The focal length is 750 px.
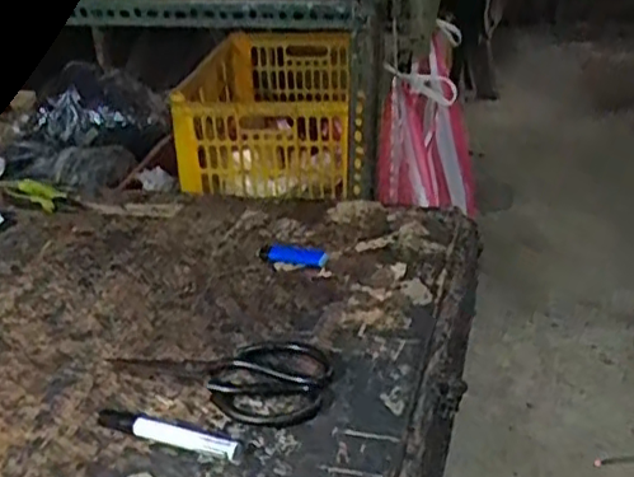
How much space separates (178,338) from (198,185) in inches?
16.95

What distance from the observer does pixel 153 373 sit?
0.704m

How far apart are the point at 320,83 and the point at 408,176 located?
42.3cm

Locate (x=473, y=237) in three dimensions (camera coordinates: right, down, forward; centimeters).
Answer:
(19.4, -0.2, 93.3)

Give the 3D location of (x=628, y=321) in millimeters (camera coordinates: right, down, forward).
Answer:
(788, 209, 1895)

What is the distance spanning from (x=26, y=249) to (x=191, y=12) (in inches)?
14.09

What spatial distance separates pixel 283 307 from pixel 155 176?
0.519m

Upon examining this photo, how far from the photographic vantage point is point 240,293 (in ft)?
2.682

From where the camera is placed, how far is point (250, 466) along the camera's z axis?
60.1cm

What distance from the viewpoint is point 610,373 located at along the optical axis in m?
1.789

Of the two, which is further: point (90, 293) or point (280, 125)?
point (280, 125)

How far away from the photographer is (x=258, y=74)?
1420mm

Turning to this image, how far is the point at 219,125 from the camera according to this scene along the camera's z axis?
109.4 cm

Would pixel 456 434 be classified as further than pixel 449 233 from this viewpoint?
Yes

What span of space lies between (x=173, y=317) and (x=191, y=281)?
6.5 centimetres

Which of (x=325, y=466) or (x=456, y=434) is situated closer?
(x=325, y=466)

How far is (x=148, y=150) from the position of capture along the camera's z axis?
1321 mm

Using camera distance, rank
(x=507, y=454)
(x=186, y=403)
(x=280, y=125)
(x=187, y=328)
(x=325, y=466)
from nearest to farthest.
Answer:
(x=325, y=466), (x=186, y=403), (x=187, y=328), (x=280, y=125), (x=507, y=454)

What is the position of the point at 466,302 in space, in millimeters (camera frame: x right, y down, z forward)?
(169, 72, 847)

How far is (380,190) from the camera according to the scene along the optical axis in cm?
103.3

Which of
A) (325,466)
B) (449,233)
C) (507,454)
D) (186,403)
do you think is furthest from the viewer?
(507,454)

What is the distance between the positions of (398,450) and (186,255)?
39.5 cm

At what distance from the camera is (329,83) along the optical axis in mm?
1406
